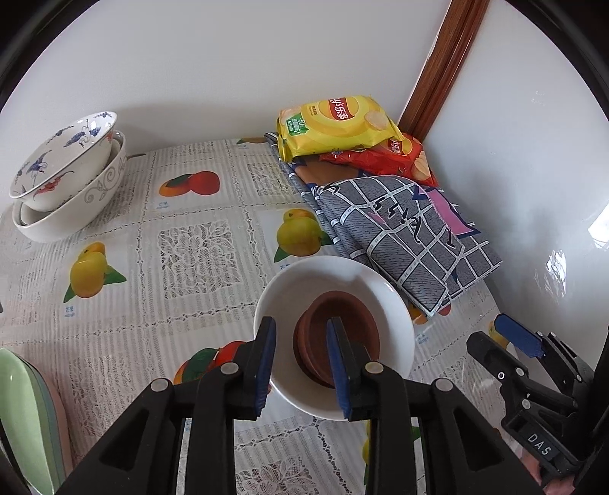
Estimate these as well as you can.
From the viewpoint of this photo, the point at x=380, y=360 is 169 mm away.
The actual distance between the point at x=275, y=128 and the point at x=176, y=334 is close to 385 mm.
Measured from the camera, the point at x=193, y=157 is 307 mm away.
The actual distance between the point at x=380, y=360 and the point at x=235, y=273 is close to 154 mm.
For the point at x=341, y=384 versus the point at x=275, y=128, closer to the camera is the point at x=341, y=384.
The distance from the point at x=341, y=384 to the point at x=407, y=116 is 607 mm.
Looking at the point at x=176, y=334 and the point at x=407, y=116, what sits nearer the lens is the point at x=176, y=334.
